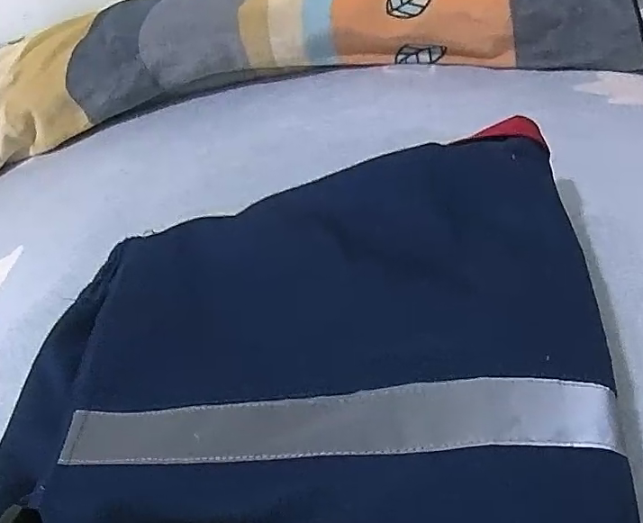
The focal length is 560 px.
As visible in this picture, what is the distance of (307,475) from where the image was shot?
0.169m

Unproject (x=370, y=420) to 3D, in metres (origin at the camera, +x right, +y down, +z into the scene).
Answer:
(0.016, 0.052, 0.177)

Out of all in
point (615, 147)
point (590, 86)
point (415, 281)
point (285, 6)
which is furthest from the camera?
point (285, 6)

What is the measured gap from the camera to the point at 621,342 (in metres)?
0.233

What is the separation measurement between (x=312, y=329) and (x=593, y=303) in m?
0.113

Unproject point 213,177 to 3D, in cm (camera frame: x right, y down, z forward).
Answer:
(-8.9, -7.2, 45.3)

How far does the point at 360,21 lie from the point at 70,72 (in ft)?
1.083

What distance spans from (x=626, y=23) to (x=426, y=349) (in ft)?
1.329

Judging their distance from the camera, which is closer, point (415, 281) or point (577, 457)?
point (577, 457)

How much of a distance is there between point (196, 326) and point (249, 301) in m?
0.024

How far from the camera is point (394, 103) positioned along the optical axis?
476 mm

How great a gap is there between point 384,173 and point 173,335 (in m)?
0.122

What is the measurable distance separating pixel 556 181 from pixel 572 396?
0.210 m

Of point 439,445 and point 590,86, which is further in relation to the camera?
point 590,86

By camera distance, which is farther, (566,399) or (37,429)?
(37,429)

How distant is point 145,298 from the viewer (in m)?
0.248

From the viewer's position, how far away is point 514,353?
184mm

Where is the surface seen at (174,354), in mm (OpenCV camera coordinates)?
(-60, 35, 219)

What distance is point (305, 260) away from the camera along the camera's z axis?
23.7 centimetres

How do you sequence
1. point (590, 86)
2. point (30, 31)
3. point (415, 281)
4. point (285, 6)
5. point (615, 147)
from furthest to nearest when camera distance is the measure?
1. point (30, 31)
2. point (285, 6)
3. point (590, 86)
4. point (615, 147)
5. point (415, 281)

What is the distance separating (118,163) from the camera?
0.541 m

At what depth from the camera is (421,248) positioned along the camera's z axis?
0.227 metres

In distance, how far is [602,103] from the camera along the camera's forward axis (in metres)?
0.417
